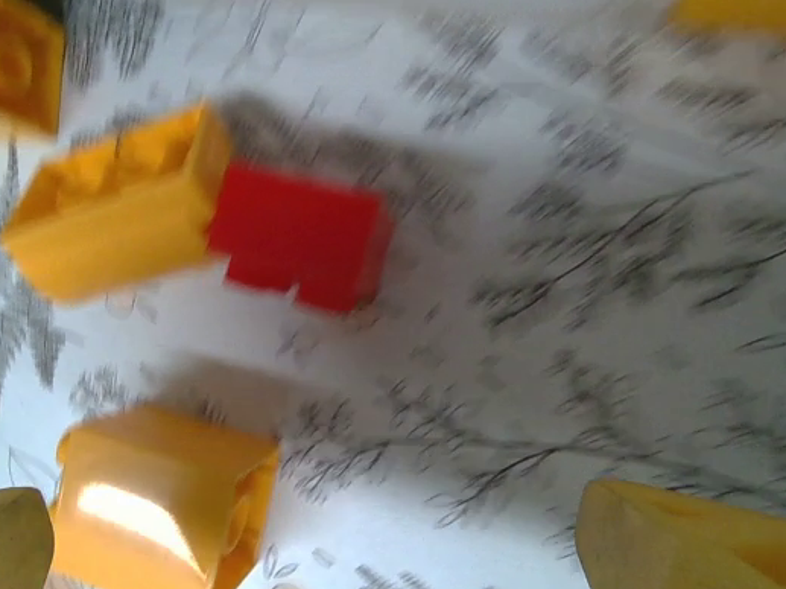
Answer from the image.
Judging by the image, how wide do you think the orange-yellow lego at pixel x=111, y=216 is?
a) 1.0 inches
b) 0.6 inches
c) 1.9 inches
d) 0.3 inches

c

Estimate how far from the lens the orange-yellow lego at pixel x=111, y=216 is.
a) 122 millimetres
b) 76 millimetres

a

